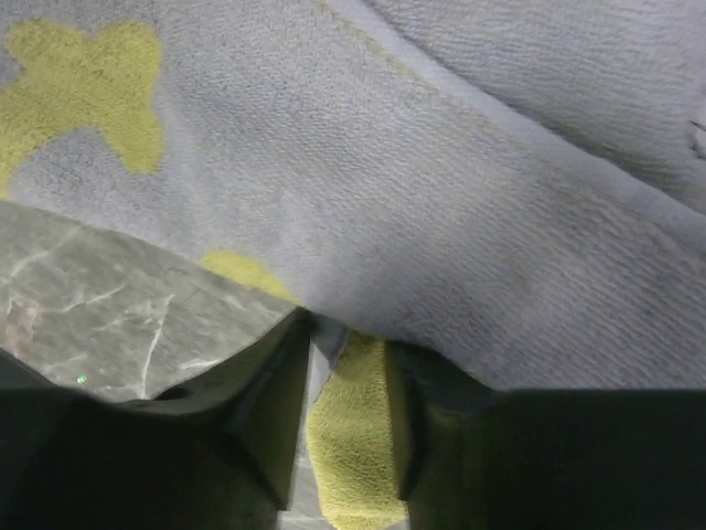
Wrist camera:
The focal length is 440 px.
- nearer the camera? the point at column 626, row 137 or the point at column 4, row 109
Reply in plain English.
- The point at column 626, row 137 is closer.
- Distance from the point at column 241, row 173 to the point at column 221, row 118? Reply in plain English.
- Somewhere around 16 millimetres.
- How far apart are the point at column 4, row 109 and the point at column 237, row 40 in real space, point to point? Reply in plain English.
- About 74 millimetres apart.
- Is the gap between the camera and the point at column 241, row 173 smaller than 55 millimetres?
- no
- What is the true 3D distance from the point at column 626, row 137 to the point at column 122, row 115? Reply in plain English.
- About 132 millimetres apart.
